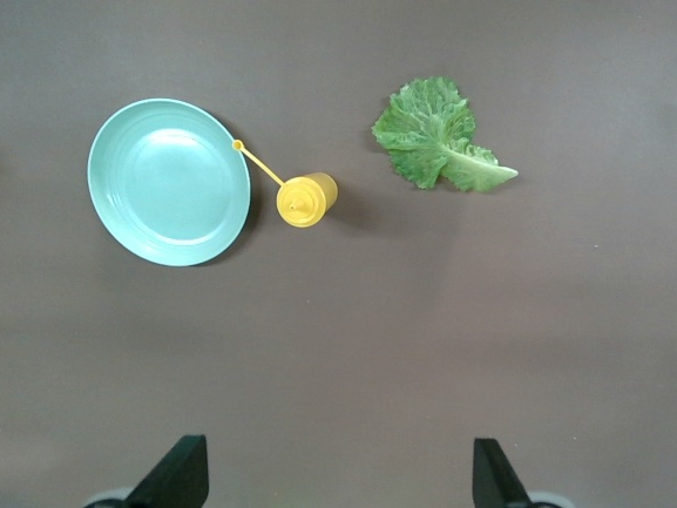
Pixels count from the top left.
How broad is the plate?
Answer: 19.5 cm
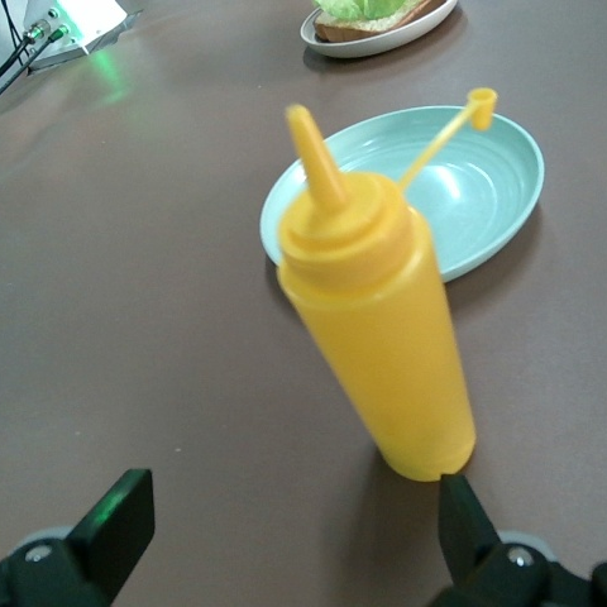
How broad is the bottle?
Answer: 4.4 cm
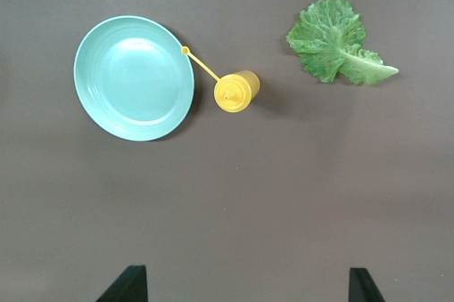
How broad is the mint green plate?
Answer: 19.4 cm
